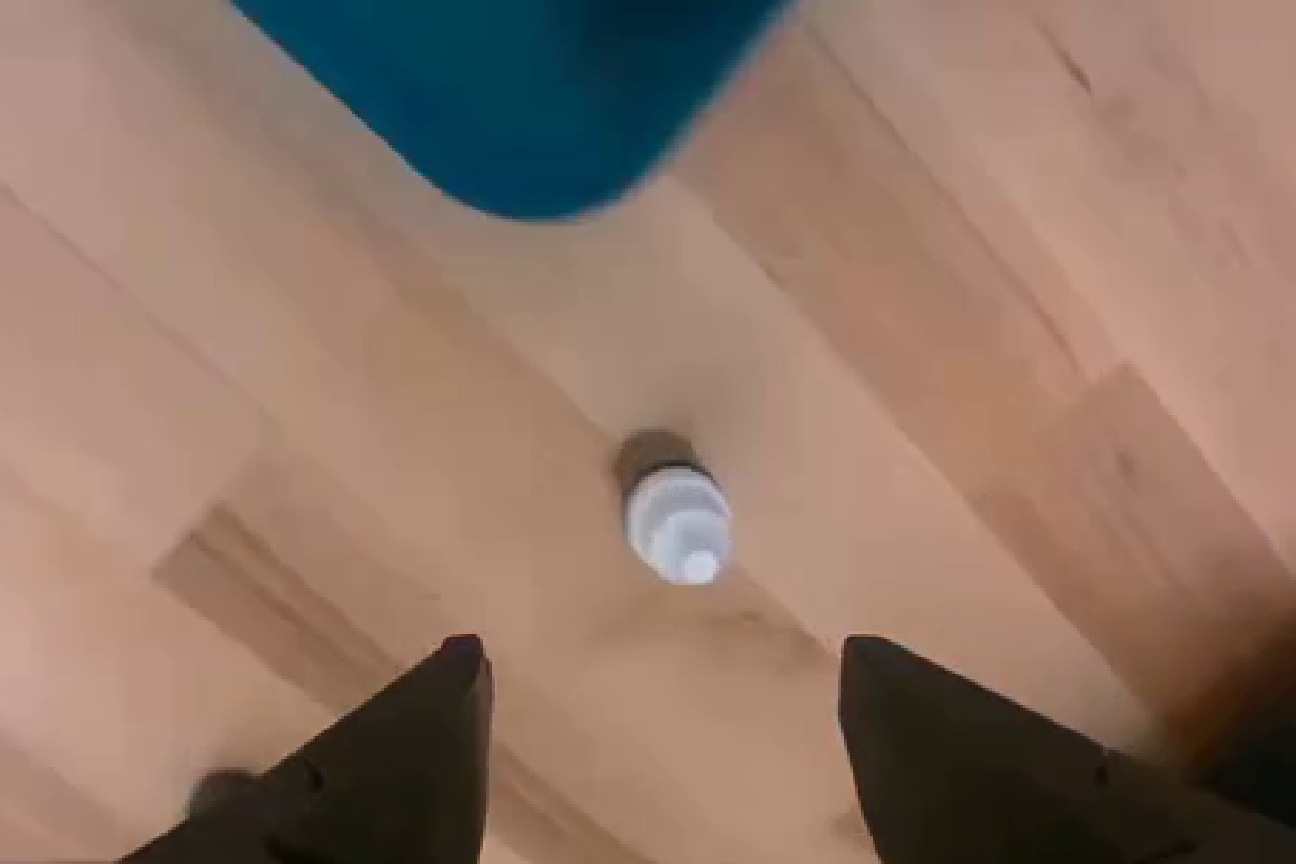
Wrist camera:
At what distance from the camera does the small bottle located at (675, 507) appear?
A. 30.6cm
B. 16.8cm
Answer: B. 16.8cm
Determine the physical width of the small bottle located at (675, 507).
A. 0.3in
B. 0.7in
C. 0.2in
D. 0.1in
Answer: B. 0.7in
